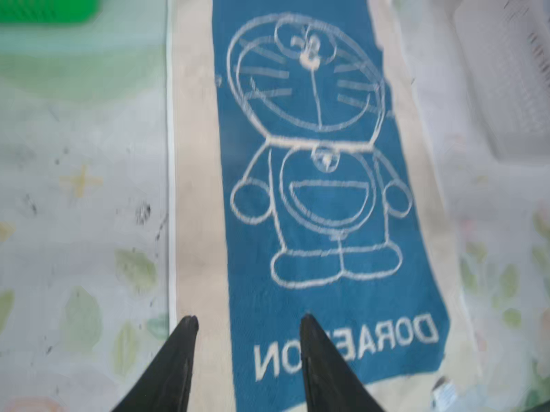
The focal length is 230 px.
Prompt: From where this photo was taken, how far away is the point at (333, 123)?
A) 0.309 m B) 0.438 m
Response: A

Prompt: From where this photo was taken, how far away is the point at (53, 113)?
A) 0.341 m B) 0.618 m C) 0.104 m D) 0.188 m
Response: D

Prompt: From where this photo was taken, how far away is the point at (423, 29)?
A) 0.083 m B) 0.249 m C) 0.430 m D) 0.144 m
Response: C

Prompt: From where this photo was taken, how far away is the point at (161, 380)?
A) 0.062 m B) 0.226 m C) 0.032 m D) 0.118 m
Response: A

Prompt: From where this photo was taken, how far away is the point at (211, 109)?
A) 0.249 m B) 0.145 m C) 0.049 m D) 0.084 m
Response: A

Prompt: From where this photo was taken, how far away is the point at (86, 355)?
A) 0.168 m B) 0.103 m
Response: A

